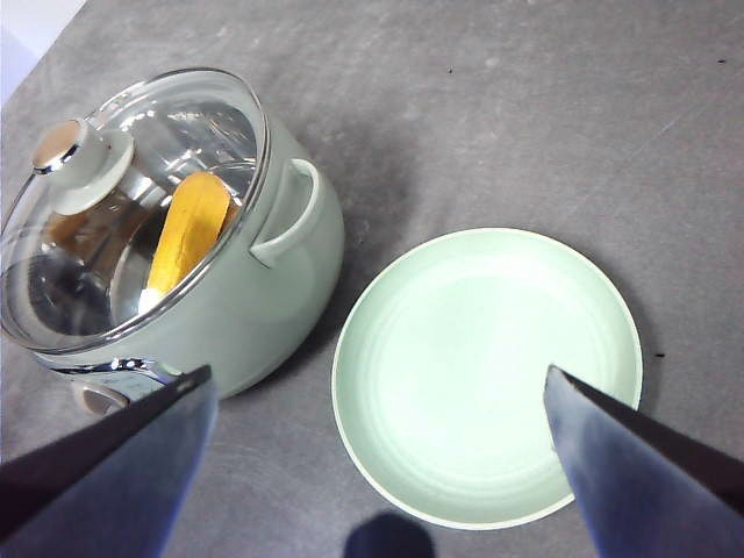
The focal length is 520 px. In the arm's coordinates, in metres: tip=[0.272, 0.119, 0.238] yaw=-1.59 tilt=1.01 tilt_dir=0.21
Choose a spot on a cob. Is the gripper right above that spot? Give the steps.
Cob: at (190, 233)
Going straight down, the gripper lands at: (499, 522)
Gap right in the image ~ -0.210 m
Gap up in the image ~ 0.210 m
Image right, in the arm's axes = (cos(yaw), sin(yaw)) = (cos(-1.59), sin(-1.59)) = (-0.019, -1.000)
Image up, in the arm's axes = (-sin(yaw), cos(yaw)) = (1.000, -0.019)
Move = gap right * image right + gap up * image up = -0.210 * (-0.019, -1.000) + 0.210 * (1.000, -0.019) = (0.214, 0.206) m
Goal = tip + move = (0.272, 0.119) + (0.214, 0.206) = (0.486, 0.325) m
Length of the move = sqrt(0.214**2 + 0.206**2) = 0.297 m
Lined up (within 0.02 m)? 0.297 >= 0.02, so no
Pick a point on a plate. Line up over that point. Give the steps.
Plate: at (488, 372)
Going straight down, the gripper lands at: (499, 522)
Gap right in the image ~ 0.003 m
Gap up in the image ~ 0.093 m
Image right, in the arm's axes = (cos(yaw), sin(yaw)) = (cos(-1.59), sin(-1.59)) = (-0.019, -1.000)
Image up, in the arm's axes = (-sin(yaw), cos(yaw)) = (1.000, -0.019)
Move = gap right * image right + gap up * image up = 0.003 * (-0.019, -1.000) + 0.093 * (1.000, -0.019) = (0.093, -0.005) m
Goal = tip + move = (0.272, 0.119) + (0.093, -0.005) = (0.365, 0.114) m
Length of the move = sqrt(0.093**2 + (-0.005)**2) = 0.093 m
Lined up before moving (within 0.02 m)? 0.093 >= 0.02, so no
